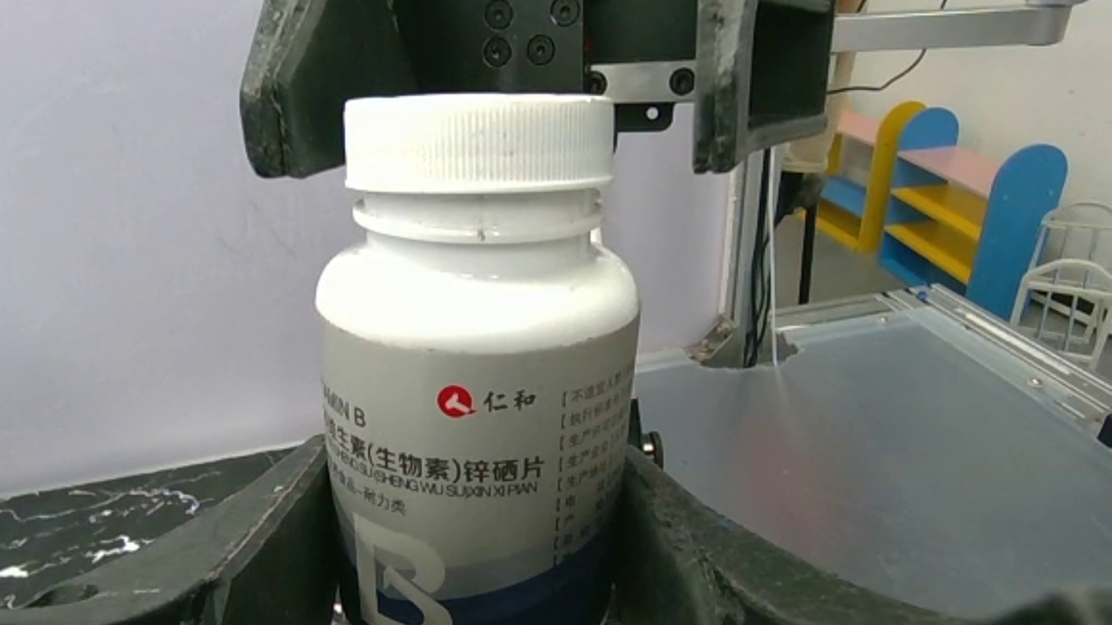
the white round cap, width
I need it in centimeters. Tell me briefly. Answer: That'd be about 1.2 centimeters.
